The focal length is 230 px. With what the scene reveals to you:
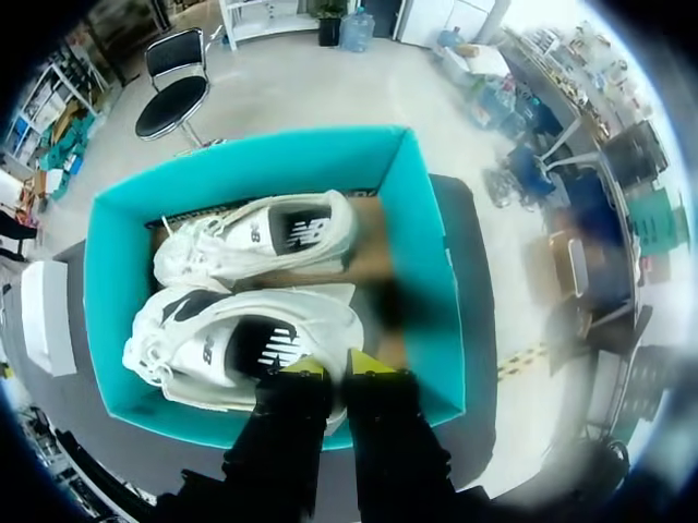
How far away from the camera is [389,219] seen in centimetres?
30.7

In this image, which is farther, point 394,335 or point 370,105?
point 370,105

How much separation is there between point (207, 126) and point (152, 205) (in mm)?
1404

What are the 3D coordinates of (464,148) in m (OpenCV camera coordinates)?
(0.841, -0.797, 1.277)

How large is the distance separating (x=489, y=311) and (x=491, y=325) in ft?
0.087

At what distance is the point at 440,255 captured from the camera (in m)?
0.191

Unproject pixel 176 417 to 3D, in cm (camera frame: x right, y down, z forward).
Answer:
(-19.7, 18.3, 17.4)

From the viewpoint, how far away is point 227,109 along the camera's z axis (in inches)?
46.70

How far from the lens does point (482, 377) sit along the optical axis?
316 millimetres

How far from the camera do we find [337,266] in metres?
0.303

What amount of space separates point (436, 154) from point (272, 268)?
1400 millimetres

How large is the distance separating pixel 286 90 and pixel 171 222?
1480 millimetres

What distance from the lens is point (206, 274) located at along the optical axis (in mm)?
226

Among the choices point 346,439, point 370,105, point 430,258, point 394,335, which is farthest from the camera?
point 370,105

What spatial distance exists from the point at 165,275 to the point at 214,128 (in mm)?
1433

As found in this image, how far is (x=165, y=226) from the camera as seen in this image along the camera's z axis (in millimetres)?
301

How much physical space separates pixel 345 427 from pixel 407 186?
0.253 meters

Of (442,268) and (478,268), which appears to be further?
(478,268)

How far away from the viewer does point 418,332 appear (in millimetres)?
259

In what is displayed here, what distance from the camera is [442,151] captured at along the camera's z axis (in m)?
1.253

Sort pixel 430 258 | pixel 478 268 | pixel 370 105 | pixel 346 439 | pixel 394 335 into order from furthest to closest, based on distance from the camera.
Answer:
pixel 370 105 → pixel 478 268 → pixel 394 335 → pixel 430 258 → pixel 346 439

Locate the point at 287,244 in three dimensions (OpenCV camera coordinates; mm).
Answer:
(-65, -24, 270)

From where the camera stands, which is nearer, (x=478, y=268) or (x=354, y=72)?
(x=478, y=268)
